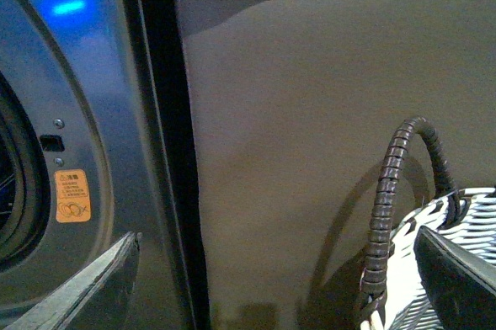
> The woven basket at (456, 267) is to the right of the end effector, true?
Yes
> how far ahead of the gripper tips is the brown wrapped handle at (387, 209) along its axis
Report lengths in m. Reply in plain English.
Depth-wise, along the approach, the brown wrapped handle at (387, 209) lies in front of the fingers by 0.062 metres.
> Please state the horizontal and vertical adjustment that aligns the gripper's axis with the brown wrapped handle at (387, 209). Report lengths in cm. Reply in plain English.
To center the brown wrapped handle at (387, 209) on the tool axis, the gripper moves 6.8 centimetres to the right and 3.8 centimetres down.
